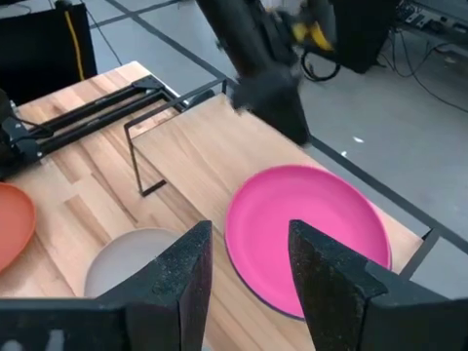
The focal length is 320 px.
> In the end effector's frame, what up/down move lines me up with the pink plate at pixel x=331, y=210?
Down by 0.135 m.
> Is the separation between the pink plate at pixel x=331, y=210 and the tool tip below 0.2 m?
No.
